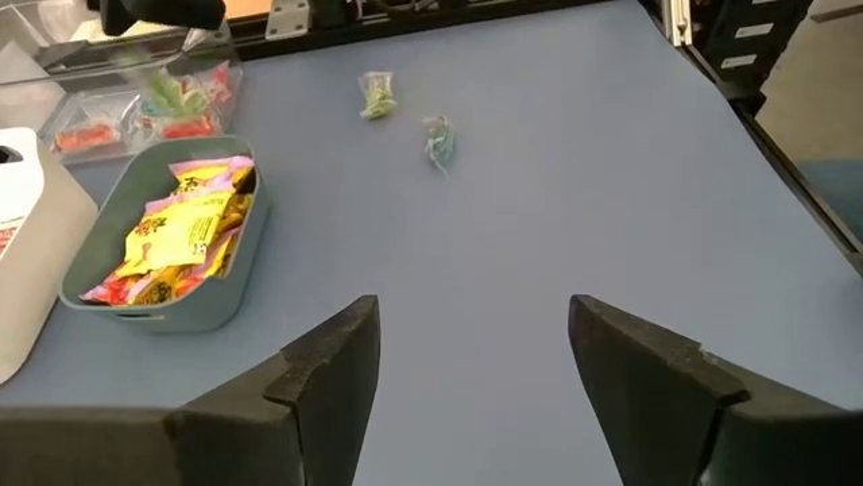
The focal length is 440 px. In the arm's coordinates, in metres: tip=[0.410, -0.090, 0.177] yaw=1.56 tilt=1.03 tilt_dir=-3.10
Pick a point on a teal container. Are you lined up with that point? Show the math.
Teal container: at (205, 308)
Spot straight below the gripper: (479, 476)
Error right in the image ≈ -0.178 m
Error up in the image ≈ 0.098 m
Image right, in the arm's axes = (cos(yaw), sin(yaw)) = (cos(1.56), sin(1.56)) = (0.011, 1.000)
Image up, in the arm's axes = (-sin(yaw), cos(yaw)) = (-1.000, 0.011)
Move = error right × image right + error up × image up = -0.178 × (0.011, 1.000) + 0.098 × (-1.000, 0.011) = (-0.100, -0.177) m
Goal = tip + move = (0.410, -0.090) + (-0.100, -0.177) = (0.310, -0.267) m
Length of the move = √((-0.100)² + (-0.177)²) = 0.203 m
Lined up (within 0.02 m)? 0.203 ≥ 0.02, so no
